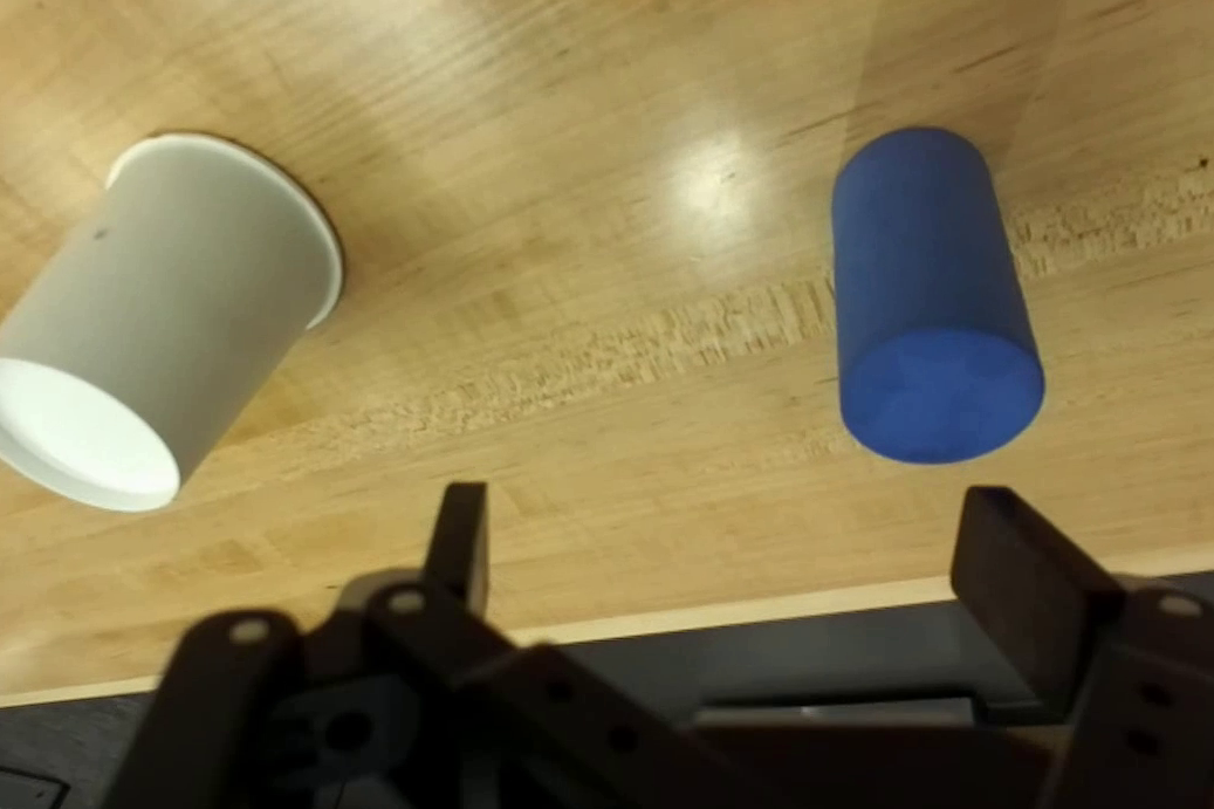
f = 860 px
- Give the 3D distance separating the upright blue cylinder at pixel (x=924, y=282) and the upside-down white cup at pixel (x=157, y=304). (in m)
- approximately 0.181 m
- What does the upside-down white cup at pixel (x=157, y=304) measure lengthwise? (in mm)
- approximately 111 mm
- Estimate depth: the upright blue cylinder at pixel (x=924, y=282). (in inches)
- approximately 6.5 in
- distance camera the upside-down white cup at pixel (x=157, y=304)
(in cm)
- approximately 21.8 cm
